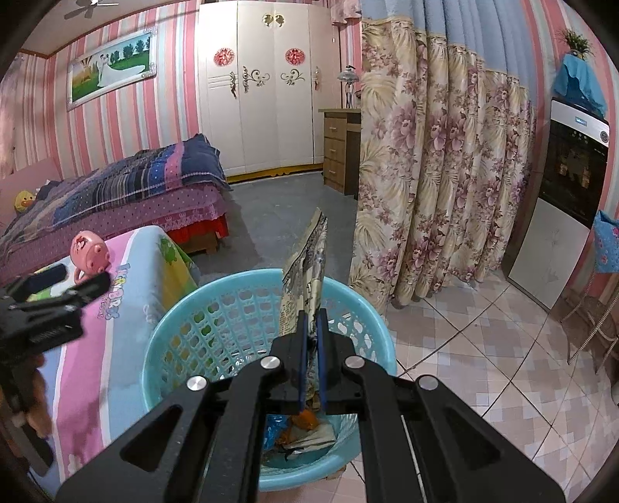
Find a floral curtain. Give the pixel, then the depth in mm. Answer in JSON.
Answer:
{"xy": [444, 174], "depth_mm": 598}

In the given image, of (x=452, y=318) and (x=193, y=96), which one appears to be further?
(x=193, y=96)

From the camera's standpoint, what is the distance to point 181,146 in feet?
5.041

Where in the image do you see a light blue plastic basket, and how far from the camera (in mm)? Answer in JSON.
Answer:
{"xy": [185, 332], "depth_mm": 246}

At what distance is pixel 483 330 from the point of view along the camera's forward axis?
0.746m

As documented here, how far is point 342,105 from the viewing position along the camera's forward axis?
2408 mm

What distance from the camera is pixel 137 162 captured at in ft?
4.070

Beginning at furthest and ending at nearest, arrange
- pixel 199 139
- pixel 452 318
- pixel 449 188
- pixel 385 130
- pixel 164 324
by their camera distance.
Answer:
1. pixel 199 139
2. pixel 452 318
3. pixel 449 188
4. pixel 385 130
5. pixel 164 324

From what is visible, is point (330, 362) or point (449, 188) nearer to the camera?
point (330, 362)

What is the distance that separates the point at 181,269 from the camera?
515 mm

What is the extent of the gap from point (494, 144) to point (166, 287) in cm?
104.3

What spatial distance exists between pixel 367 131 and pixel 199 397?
0.622m

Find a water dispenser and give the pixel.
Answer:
(560, 193)

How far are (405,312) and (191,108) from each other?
3.011 m

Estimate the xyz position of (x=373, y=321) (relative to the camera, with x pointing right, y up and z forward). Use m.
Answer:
(0.063, -0.068, 0.226)

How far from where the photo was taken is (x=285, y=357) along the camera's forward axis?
0.086 m

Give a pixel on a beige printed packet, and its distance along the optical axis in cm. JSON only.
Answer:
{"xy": [309, 255], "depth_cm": 14.4}

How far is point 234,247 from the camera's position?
1.320 meters

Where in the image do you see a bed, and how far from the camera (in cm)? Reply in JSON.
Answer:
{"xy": [128, 193], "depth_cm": 85.3}

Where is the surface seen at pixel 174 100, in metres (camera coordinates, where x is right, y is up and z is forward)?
(-1.625, 1.839, 2.064)

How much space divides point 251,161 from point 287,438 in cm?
248.8

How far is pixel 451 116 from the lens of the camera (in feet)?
1.625
